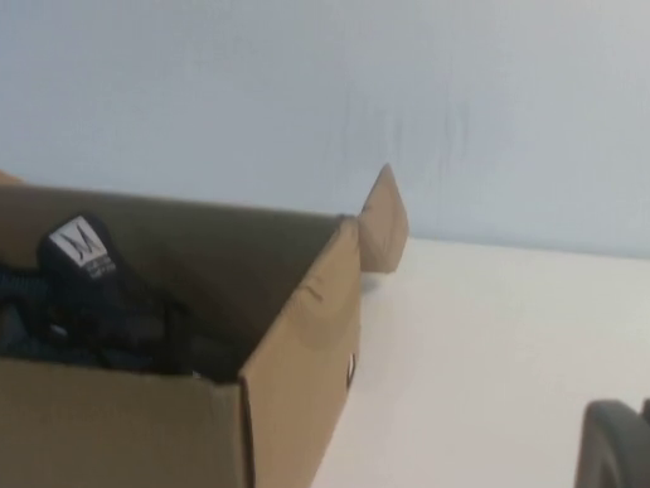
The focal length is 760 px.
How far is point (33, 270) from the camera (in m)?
0.473
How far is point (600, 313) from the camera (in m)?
0.636
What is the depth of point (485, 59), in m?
0.698
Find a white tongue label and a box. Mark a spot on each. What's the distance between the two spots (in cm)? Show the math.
White tongue label: at (74, 238), depth ≈ 44.7 cm
Box: at (165, 484), depth ≈ 31.2 cm
Gap in the image plane ≈ 14.1 cm
Depth gap = 44.7 - 31.2 = 13.5 cm
Distance = √(gap in the image plane² + depth gap²) = √(14.1² + 13.5²) = 19.5 cm
